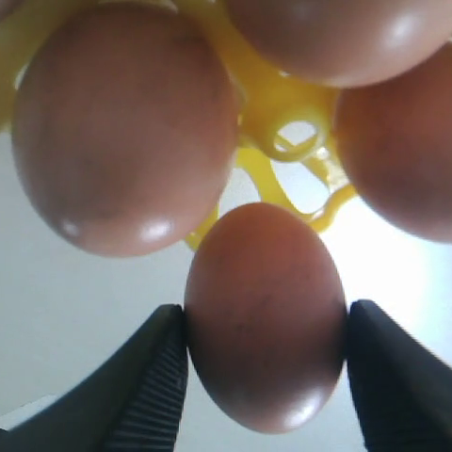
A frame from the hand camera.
end effector tip to the egg @ (x=266, y=339) distance: 0.8 in
